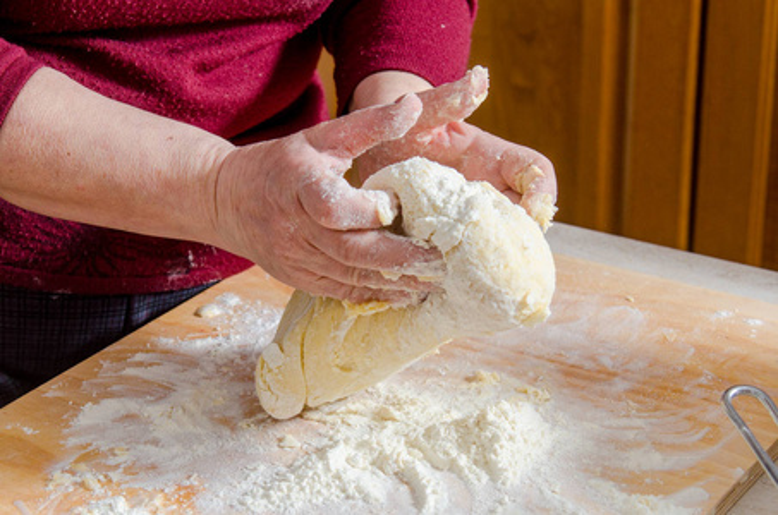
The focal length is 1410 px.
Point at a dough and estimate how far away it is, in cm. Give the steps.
Position in the image: (407, 333)
Opposite edges: (260, 399), (528, 217)
Size in pixels = sqrt((528 - 260)^2 + (399 - 217)^2) = 324 px
Actual size ≈ 24.0 cm
Distance = focal length * actual size / size in pixels = 1410 * 24.0 / 324 = 104.4 cm
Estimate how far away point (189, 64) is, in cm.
120.4
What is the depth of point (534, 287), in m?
1.03
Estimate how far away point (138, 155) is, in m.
1.05
